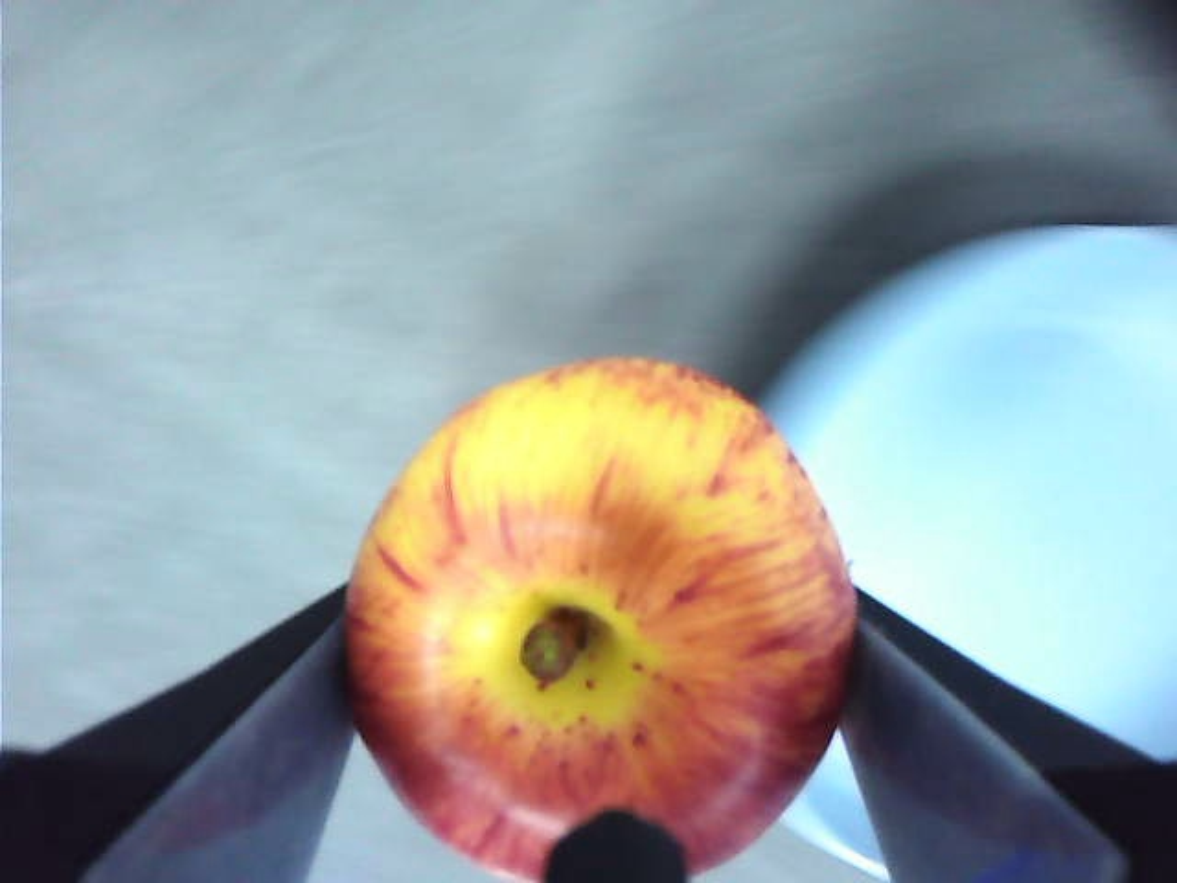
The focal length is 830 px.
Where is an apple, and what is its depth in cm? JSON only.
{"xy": [602, 593], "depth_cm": 9.9}
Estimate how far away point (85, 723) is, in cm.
21.8
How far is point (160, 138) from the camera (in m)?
0.19
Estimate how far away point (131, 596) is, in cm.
21.4
